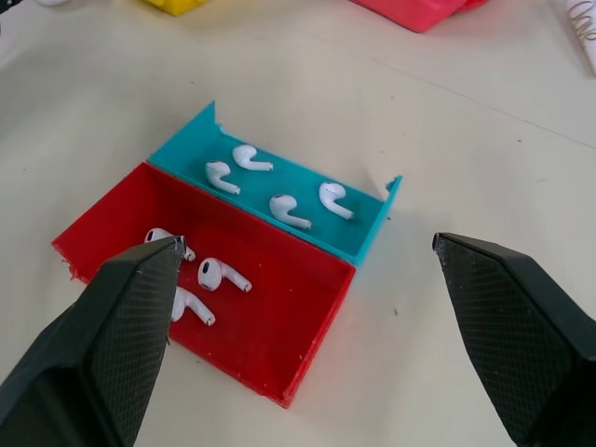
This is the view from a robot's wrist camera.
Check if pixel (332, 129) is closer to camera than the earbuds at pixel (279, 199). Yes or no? no
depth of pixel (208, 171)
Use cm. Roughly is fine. 26 cm
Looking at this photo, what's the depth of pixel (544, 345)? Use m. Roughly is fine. 0.06 m
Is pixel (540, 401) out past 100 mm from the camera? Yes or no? no
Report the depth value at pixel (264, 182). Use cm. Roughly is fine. 27 cm
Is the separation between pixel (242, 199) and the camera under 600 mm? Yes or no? yes
